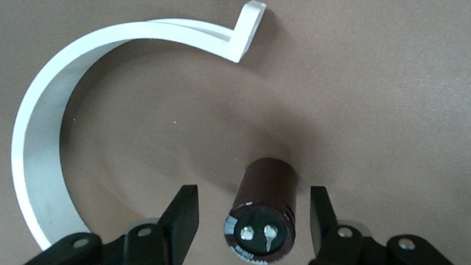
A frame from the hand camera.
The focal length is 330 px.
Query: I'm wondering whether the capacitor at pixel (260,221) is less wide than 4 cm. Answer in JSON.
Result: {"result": true}
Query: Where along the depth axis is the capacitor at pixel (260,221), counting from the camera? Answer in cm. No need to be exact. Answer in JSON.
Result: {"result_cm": 13}
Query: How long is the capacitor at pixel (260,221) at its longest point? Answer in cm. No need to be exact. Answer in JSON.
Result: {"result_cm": 5}
